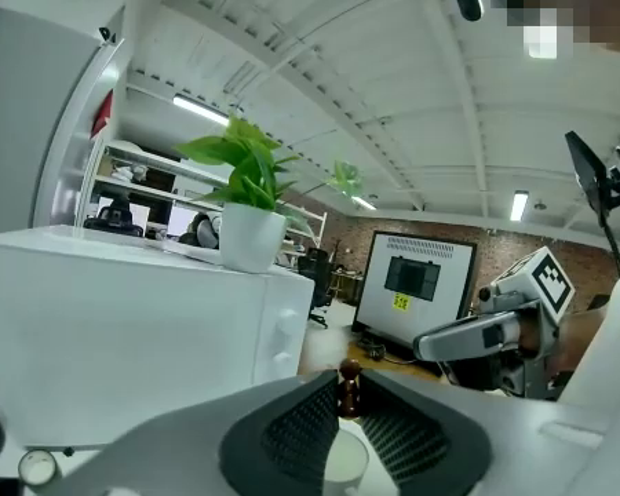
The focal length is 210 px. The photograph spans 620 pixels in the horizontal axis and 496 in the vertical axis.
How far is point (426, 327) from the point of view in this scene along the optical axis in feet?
2.07

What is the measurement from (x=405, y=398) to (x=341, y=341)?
784 millimetres

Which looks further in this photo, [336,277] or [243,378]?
[336,277]

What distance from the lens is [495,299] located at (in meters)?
0.17

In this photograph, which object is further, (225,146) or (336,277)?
(336,277)

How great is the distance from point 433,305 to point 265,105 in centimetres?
316.8

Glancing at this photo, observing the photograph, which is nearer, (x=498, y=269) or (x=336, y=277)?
(x=498, y=269)

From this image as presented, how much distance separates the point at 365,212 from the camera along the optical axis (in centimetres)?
489.4

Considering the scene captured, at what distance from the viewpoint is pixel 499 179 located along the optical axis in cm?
239.0

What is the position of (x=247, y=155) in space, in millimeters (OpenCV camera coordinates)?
(-82, -121, 262)

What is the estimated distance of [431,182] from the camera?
3298mm

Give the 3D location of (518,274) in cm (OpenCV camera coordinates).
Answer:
(21.7, 2.2, 15.3)

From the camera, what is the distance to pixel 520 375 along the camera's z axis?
12.1 centimetres

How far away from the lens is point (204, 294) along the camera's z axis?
0.24 m

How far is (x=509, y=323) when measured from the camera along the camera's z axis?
5.29 inches

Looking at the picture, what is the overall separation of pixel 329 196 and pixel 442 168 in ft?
8.39

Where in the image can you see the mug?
(345, 473)

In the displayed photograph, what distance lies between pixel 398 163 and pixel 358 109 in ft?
4.19
